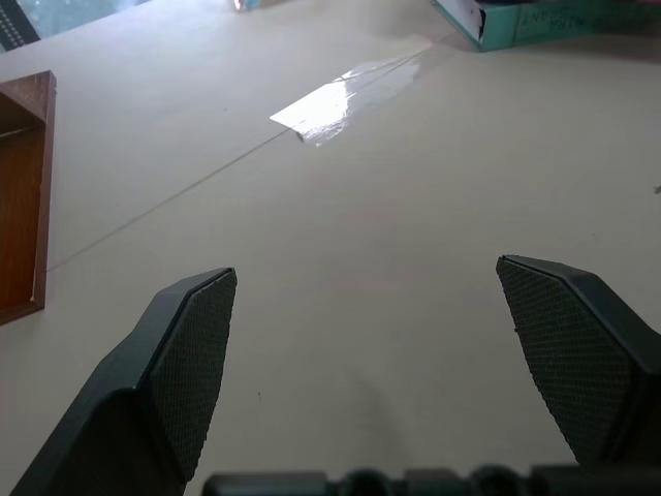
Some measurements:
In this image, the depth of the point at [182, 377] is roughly 2.7 inches.
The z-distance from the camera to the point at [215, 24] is 16.5 inches.
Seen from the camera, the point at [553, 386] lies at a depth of 3.2 inches.
